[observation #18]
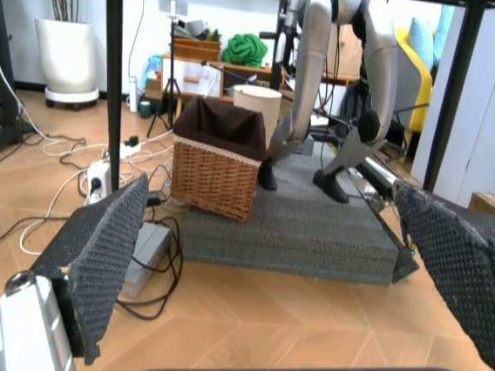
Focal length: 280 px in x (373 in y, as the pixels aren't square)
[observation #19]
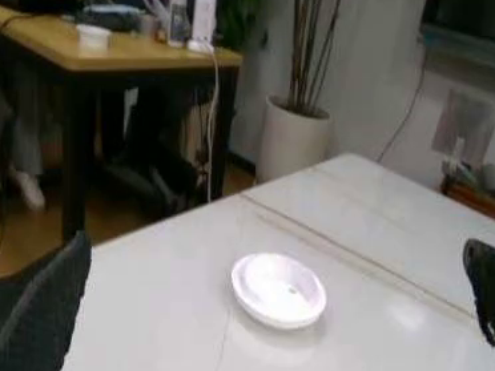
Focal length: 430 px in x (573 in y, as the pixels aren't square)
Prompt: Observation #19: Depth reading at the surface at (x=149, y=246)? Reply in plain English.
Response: Looks like 0.437m.

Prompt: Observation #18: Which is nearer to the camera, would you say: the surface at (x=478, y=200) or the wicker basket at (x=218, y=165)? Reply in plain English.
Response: The wicker basket at (x=218, y=165), it seems.

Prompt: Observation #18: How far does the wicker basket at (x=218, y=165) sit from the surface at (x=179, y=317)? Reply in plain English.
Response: Straight line: 0.377m.

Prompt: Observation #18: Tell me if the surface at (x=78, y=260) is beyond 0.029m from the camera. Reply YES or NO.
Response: YES

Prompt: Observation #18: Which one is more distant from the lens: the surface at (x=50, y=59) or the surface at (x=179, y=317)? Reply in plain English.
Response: The surface at (x=50, y=59) is farther.

